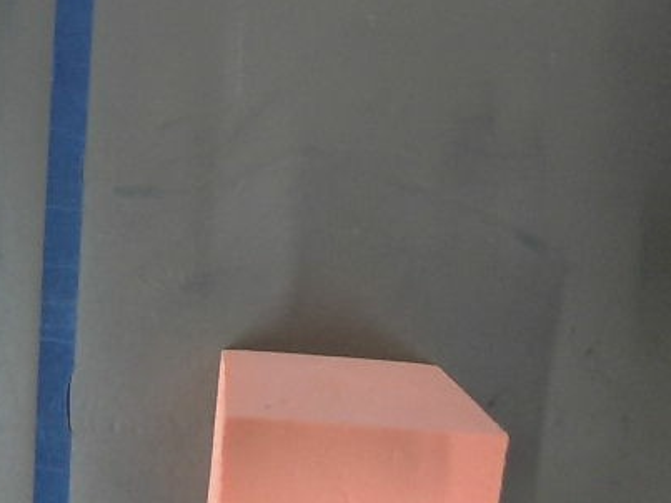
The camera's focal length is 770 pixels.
The camera sees the spot at pixel (347, 180) at a depth of 8.5in.
The 3D distance between the spot at pixel (505, 273) and the spot at pixel (625, 54) comes to 2.7in.
The distance of the spot at pixel (475, 157) from the spot at pixel (242, 472) is about 4.3in.
The depth of the spot at pixel (475, 157) is 8.6in.
The depth of the spot at pixel (40, 260) is 8.2in.
The distance from the camera to the spot at pixel (625, 54) comes out to 8.7in.
Measured point to point, the spot at pixel (40, 260) and the spot at pixel (347, 180) are 3.4in apart.
Relative to the camera, the spot at pixel (643, 445) sits at a depth of 9.3in.
